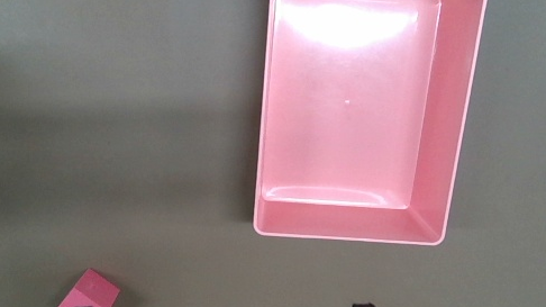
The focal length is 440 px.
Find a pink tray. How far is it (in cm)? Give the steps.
Location: (371, 54)
Edges: (264, 97), (465, 112)
Apparent size = √((465 - 264)² + (112 - 97)²) = 202 px
True size ≈ 25.5 cm
Distance from the camera = focal length × true size / apparent size = 440 × 25.5 / 202 = 55.5 cm
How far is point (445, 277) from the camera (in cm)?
66.7
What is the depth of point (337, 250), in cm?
65.7
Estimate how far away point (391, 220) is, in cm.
60.3
